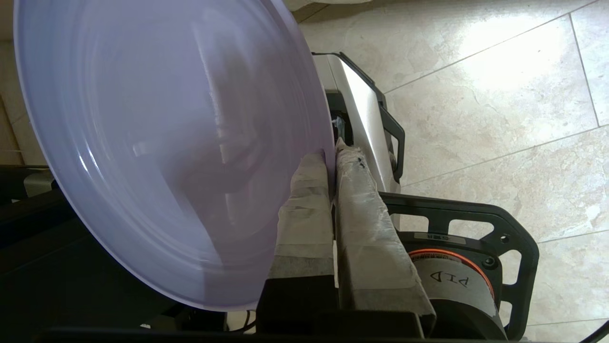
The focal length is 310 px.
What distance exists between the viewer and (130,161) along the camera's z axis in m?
0.200

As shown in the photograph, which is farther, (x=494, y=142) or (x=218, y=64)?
(x=494, y=142)

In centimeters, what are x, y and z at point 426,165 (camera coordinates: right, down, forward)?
(40.7, -3.0, 103.9)

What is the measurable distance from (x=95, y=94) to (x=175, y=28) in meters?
0.068

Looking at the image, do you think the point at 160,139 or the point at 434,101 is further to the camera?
the point at 434,101

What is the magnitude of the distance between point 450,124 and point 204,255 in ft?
3.121

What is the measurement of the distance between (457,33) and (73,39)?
0.963 metres

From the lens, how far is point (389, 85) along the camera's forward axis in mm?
984

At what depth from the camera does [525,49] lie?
2.745 ft

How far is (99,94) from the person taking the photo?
18.5 cm

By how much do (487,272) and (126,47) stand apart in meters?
0.305

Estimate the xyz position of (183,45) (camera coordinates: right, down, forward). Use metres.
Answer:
(-0.067, -0.070, 0.167)

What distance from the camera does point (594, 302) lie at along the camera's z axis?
102.6 centimetres

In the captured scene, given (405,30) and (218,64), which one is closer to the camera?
(218,64)

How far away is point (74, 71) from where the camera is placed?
0.577 feet

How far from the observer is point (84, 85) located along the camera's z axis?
0.181 m

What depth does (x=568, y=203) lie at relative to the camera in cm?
93.8

